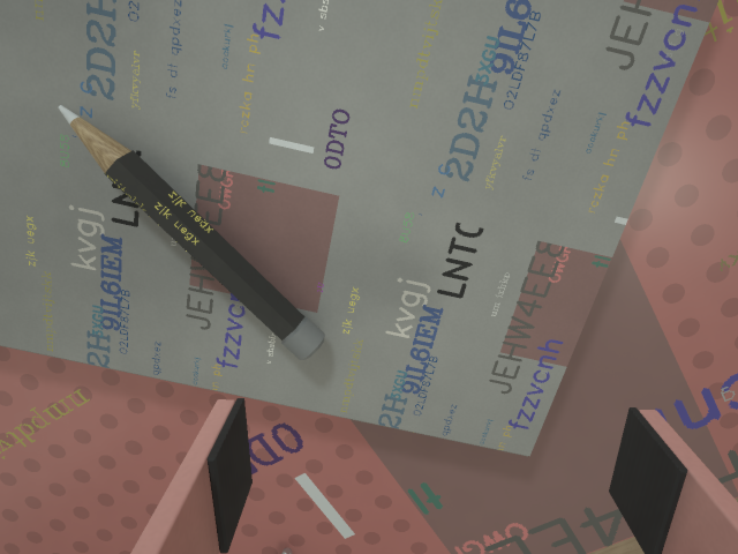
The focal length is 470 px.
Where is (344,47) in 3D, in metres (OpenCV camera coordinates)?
(-0.006, -0.057, 0.117)

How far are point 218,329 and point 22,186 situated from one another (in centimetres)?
6.8

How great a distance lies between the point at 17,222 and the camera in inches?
5.47

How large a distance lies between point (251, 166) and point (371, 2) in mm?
51

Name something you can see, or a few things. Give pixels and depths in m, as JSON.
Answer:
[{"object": "book", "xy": [309, 164], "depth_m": 0.128}, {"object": "pencil", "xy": [198, 239], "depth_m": 0.126}]

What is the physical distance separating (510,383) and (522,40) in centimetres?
9.8

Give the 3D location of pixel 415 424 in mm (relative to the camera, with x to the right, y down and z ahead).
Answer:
(16, 49, 155)

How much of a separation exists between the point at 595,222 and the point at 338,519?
0.495 feet

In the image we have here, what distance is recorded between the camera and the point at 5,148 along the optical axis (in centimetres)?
13.2

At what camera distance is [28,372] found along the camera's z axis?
0.175 metres

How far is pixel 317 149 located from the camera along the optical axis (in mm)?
126

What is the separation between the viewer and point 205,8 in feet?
0.382

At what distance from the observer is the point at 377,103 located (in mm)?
121

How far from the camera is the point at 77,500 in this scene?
19.6 centimetres

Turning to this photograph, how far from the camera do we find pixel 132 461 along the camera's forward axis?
0.187 m
